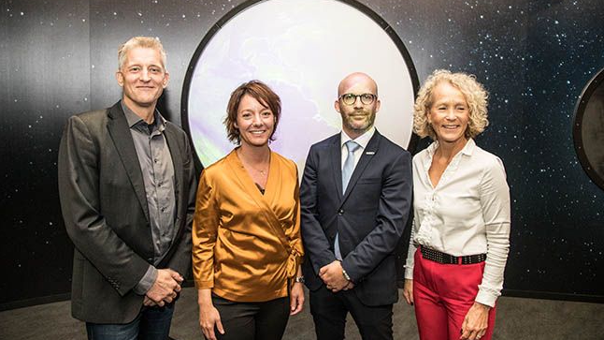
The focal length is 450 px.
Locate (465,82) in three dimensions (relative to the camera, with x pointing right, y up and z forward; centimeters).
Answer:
(67, 36, 184)

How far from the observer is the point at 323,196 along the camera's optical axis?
1958mm

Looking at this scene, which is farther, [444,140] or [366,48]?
[366,48]

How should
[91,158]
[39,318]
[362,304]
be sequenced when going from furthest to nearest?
[39,318] → [362,304] → [91,158]

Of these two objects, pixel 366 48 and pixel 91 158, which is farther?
pixel 366 48

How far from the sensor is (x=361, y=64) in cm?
289

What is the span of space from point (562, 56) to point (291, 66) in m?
1.71

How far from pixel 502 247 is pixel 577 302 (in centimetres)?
164

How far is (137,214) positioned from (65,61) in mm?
1683

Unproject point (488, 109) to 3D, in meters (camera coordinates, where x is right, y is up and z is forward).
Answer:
(1.20, 0.39, 2.88)

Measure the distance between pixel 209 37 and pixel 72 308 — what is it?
188cm

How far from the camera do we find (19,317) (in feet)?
8.91

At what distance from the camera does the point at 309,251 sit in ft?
6.35

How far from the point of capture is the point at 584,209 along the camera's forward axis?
9.46 feet

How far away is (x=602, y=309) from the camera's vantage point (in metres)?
2.89

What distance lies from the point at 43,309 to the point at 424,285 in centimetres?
237

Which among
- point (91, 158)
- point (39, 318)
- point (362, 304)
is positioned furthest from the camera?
point (39, 318)

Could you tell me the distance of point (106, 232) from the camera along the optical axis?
62.7 inches

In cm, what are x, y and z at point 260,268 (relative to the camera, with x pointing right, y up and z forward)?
(-16, -37, 169)

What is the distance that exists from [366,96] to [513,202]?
1.57m

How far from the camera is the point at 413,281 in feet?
6.41

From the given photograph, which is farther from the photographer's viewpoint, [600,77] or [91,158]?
[600,77]

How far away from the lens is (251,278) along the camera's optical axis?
1.67 m
